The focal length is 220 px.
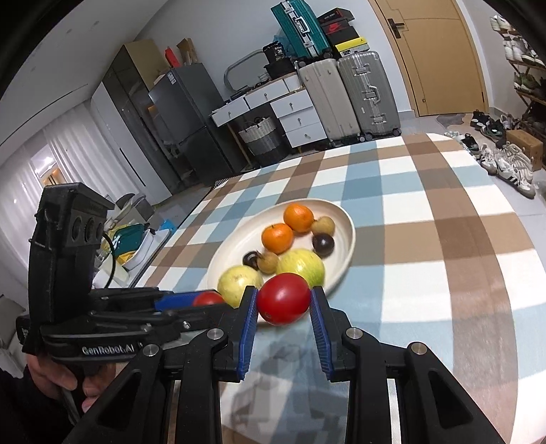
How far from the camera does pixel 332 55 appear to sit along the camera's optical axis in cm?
132.3

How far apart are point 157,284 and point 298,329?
0.32 m

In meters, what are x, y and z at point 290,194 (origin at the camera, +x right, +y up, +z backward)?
(0.033, 0.052, -0.415)

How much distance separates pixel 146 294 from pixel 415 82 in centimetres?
238.1

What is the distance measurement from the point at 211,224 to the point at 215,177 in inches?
83.86

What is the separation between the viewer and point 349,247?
0.725 feet

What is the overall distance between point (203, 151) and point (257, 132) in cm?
71.1

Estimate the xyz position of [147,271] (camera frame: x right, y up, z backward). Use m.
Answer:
(-0.304, -0.112, -0.452)

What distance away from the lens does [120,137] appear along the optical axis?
260.0 cm

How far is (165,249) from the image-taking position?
0.49m

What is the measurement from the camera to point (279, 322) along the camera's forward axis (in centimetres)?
10.8

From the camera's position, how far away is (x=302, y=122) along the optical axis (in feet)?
5.71

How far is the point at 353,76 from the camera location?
4.233 ft

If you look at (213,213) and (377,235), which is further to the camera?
(213,213)

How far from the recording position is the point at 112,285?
63.9cm

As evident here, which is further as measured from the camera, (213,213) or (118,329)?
(213,213)

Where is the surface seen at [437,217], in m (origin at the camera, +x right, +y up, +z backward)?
(0.198, 0.010, -0.209)

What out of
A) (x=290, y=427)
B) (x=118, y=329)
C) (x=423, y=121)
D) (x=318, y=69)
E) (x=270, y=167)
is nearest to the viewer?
(x=118, y=329)

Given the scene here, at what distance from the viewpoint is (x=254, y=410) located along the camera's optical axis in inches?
5.33

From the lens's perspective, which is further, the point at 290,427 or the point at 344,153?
the point at 344,153

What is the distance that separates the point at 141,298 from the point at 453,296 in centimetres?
28.3

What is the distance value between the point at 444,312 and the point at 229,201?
494 millimetres

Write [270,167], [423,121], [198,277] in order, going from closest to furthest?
[198,277] < [270,167] < [423,121]
